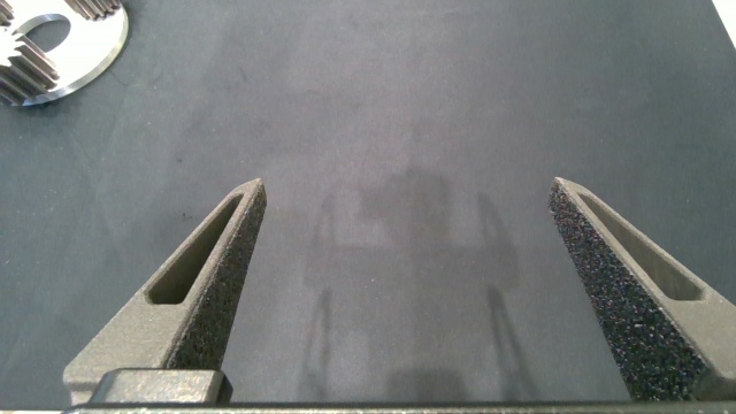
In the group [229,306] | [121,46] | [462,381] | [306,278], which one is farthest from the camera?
[121,46]

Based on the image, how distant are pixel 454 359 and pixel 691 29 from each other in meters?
0.32

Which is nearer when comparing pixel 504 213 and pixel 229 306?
pixel 229 306

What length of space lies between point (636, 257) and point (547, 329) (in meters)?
0.14

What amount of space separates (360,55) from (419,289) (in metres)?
0.19

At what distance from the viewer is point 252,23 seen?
1.055 ft

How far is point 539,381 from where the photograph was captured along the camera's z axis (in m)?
0.20

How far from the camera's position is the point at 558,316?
215mm

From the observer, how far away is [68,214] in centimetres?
26.0

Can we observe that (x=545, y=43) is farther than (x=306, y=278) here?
Yes

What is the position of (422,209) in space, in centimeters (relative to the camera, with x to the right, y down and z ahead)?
(3.2, 0.1, 24.6)

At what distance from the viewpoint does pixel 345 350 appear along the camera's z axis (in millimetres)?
215

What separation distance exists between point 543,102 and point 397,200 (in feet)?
0.43

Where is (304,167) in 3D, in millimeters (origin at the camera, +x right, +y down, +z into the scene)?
(-49, -28, 263)

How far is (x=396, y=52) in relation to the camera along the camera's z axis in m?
0.30

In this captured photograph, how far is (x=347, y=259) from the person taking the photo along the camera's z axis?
0.773 feet

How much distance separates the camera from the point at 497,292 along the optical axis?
222 millimetres

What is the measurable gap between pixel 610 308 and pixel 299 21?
318mm

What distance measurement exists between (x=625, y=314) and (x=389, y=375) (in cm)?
14.8

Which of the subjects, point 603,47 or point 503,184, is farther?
point 603,47

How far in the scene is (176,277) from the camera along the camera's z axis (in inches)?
3.39

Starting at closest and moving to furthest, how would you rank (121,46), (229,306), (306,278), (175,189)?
1. (229,306)
2. (306,278)
3. (175,189)
4. (121,46)

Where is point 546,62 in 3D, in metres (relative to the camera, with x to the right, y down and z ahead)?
(0.134, -0.112, 0.287)
